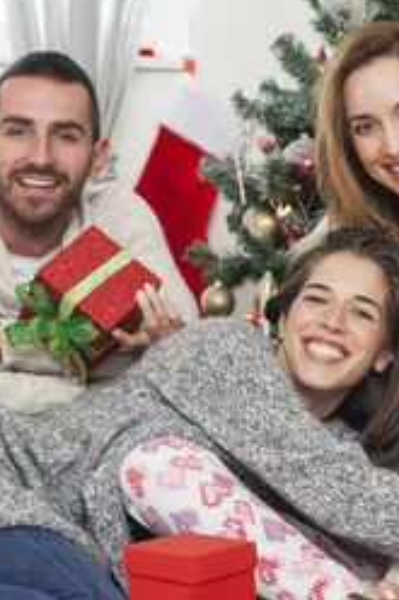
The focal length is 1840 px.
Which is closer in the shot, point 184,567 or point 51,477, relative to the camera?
point 184,567

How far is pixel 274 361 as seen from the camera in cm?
256

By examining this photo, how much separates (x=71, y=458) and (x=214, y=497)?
272 mm

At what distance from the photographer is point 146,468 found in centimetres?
252

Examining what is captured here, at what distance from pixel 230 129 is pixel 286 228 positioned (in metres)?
0.88

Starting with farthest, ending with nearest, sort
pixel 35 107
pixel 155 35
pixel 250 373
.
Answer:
pixel 155 35 → pixel 35 107 → pixel 250 373

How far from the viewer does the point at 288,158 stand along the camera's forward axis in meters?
3.35

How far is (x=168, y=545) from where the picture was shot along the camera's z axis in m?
2.22

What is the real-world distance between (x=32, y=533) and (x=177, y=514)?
198 mm

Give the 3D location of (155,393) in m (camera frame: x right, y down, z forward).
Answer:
(-0.06, 0.13, 2.65)

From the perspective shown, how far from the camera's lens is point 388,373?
267 centimetres

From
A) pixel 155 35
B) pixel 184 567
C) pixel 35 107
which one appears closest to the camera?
pixel 184 567

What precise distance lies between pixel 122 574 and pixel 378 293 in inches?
21.0

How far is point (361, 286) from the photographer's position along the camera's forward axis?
8.60ft

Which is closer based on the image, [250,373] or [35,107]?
[250,373]

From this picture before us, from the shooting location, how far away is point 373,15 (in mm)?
3360

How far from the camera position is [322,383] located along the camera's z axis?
8.49 feet

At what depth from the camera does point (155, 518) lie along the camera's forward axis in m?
2.56

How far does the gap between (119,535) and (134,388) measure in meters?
0.22

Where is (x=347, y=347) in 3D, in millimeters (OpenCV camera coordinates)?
(207, 66, 2594)

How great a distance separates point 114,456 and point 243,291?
5.61 ft

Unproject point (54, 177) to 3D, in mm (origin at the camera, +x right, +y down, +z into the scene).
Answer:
(-257, -216, 3261)

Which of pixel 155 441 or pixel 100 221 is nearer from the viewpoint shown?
pixel 155 441
